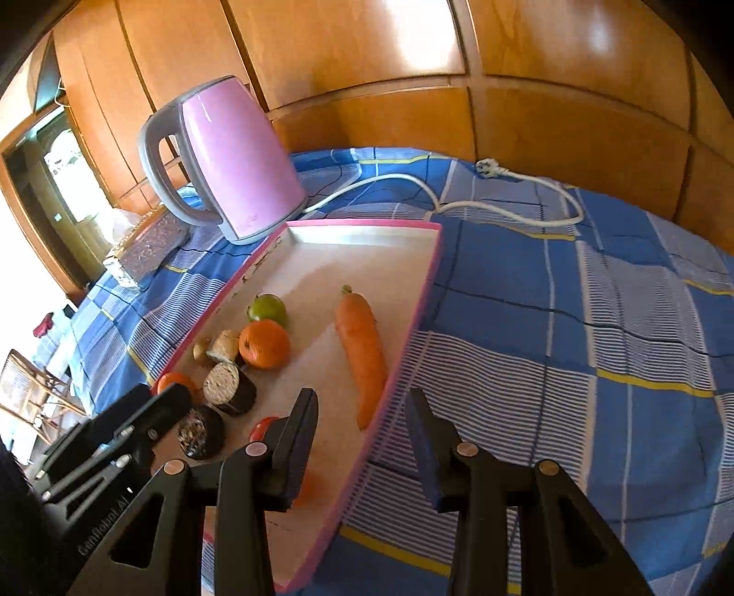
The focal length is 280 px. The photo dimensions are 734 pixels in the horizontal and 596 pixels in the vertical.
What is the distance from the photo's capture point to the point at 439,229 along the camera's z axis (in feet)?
0.78

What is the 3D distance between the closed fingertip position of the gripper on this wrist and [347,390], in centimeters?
6.2

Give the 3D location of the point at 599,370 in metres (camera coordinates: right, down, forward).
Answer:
(0.179, 0.038, 0.152)

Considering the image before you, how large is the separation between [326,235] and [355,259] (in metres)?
0.05

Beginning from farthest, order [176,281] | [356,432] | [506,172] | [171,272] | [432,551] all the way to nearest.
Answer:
[171,272] > [176,281] > [506,172] > [356,432] > [432,551]

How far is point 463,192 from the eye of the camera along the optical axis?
1.068 feet

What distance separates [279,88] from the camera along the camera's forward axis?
0.37 metres

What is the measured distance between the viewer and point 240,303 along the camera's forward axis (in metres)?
0.27

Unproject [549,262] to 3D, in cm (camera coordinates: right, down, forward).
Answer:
(18.4, -5.6, 22.6)

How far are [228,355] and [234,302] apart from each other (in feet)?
0.29

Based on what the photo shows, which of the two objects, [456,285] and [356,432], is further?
[456,285]

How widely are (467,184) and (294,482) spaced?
39.2 cm

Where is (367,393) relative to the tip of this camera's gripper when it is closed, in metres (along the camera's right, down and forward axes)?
(0.003, 0.008, 0.038)

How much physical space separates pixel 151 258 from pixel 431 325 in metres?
0.51

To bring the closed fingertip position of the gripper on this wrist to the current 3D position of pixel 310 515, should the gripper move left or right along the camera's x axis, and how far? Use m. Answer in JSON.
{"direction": "left", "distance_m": 0.031}

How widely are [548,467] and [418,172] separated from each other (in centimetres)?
42.1

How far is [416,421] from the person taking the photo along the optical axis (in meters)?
0.10

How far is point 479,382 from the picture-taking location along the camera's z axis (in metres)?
0.18

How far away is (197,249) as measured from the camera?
0.43 metres

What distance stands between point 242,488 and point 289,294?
22.6 centimetres

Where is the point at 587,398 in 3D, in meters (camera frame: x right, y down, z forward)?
(0.159, 0.055, 0.144)

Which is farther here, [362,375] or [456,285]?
[456,285]

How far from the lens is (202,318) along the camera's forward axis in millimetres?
239

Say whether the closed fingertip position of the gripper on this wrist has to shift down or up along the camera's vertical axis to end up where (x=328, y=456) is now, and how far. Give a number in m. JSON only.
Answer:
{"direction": "down", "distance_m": 0.049}

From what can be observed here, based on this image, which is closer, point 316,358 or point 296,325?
point 316,358

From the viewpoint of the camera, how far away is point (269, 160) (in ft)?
1.03

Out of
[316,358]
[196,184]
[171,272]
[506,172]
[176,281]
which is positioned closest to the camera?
[316,358]
